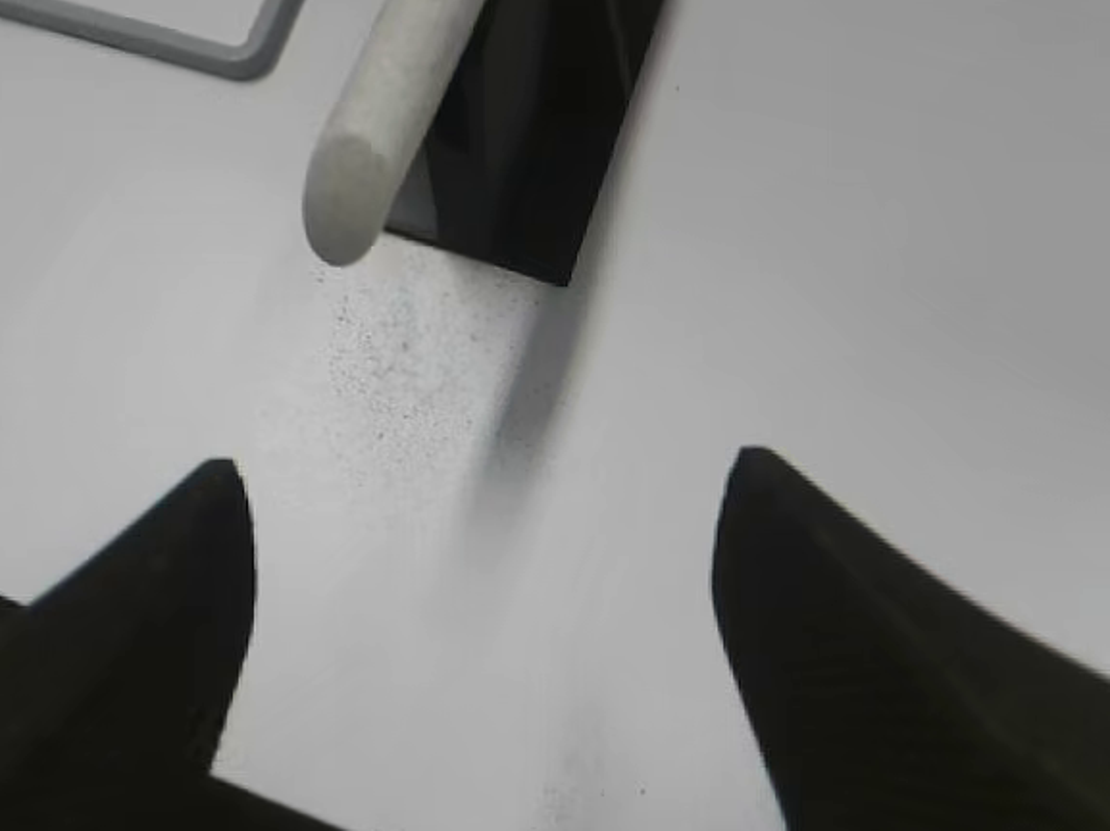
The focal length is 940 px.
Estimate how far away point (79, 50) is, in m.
0.373
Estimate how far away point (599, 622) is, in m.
0.296
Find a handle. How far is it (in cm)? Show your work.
Position in the image: (385, 110)
Endpoints: (359, 55), (443, 94)
Size in pixels = √((443 - 359)² + (94 - 55)²) = 93 px
Real size ≈ 1.9 cm
Distance from the camera = focal length × real size / size in pixels = 940 × 1.9 / 93 = 19.2 cm
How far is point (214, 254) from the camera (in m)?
0.342
